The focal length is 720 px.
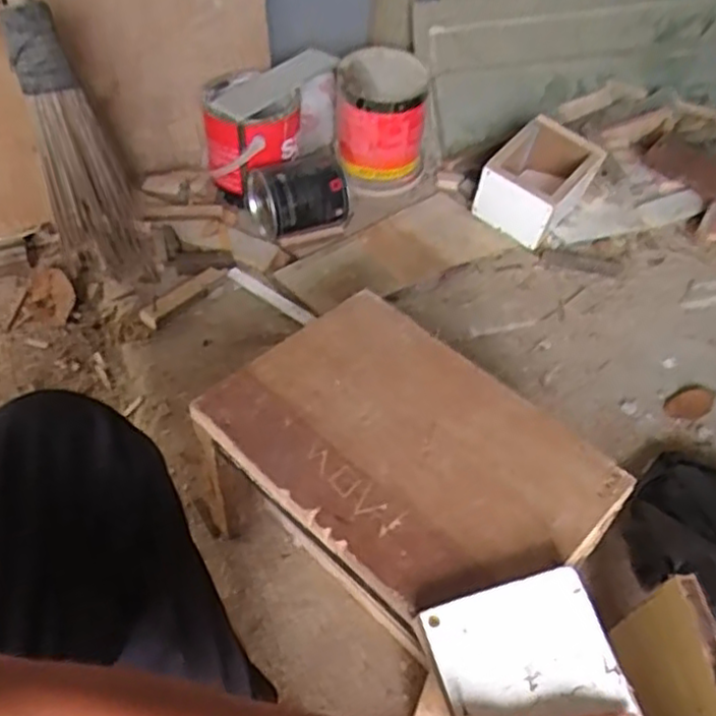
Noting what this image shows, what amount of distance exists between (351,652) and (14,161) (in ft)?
2.71

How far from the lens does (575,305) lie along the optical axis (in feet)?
3.48

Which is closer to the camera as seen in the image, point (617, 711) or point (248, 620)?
point (617, 711)

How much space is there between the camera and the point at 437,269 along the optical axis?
1084 mm

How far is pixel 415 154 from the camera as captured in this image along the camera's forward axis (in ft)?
4.10

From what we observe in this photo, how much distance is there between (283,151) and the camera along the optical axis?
111.7 cm

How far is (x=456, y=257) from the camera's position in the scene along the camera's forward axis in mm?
1099

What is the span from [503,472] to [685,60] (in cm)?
116.0

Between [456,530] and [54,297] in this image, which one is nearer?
[456,530]

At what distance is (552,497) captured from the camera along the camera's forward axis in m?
0.58

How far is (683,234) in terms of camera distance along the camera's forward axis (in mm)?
1189

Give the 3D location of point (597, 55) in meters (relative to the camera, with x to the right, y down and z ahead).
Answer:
(0.433, -0.547, 1.310)

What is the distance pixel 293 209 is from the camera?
107.5 centimetres

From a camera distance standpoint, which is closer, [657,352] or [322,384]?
[322,384]

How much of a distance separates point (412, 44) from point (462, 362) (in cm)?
80.9

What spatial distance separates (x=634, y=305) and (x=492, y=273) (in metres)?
0.21

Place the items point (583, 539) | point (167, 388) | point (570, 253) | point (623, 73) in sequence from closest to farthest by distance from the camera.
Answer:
point (583, 539)
point (167, 388)
point (570, 253)
point (623, 73)

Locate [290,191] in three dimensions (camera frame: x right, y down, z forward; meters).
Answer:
(-0.100, -0.246, 1.074)

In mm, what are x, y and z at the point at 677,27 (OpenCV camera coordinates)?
(603, -622, 1366)

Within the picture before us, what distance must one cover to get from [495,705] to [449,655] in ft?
0.14

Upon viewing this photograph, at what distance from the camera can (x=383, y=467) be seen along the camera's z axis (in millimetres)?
596

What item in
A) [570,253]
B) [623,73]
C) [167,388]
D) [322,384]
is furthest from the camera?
[623,73]

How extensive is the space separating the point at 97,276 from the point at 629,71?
99.9 centimetres
